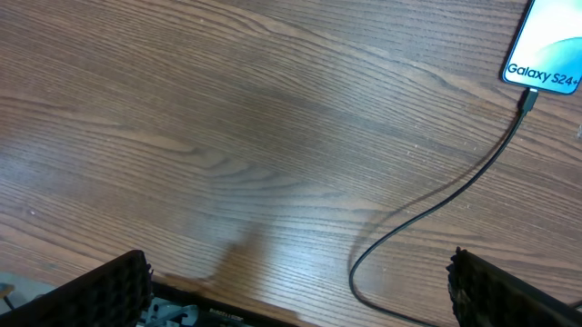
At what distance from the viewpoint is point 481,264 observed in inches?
3.21

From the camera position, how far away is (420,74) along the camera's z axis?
0.314m

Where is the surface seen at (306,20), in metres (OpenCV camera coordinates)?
(0.016, -0.151, 0.308)

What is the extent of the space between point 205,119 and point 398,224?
262mm

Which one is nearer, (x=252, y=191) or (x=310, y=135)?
(x=310, y=135)

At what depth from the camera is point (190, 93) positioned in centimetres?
33.7

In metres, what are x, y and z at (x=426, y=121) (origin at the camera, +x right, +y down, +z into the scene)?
(0.149, -0.048, 0.326)

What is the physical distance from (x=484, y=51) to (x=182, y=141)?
346 mm

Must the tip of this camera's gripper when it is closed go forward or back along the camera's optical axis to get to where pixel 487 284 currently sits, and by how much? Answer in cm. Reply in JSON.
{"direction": "back", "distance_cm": 1.8}

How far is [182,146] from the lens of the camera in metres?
0.354

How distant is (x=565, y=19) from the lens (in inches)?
11.16

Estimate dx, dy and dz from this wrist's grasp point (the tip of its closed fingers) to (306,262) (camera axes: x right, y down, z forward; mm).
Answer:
(19, 94, 286)

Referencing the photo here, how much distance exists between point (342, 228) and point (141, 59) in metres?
0.307

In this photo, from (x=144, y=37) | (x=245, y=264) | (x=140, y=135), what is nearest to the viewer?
(x=144, y=37)

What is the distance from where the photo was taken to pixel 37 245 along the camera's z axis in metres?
0.405

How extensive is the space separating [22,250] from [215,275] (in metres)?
0.276

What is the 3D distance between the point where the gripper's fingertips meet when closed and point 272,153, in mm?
258

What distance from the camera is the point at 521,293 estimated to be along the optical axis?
0.220ft

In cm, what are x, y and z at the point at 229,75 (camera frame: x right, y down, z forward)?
(-6.9, -9.9, 32.8)

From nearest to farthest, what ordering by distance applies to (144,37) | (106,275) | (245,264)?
(106,275), (144,37), (245,264)

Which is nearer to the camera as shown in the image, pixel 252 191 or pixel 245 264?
pixel 252 191

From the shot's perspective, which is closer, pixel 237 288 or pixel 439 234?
pixel 439 234

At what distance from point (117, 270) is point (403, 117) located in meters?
0.312

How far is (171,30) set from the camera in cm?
32.0

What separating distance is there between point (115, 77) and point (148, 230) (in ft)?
0.634

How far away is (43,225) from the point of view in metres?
0.396

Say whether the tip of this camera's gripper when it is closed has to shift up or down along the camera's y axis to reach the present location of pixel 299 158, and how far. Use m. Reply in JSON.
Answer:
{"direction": "up", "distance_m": 0.041}
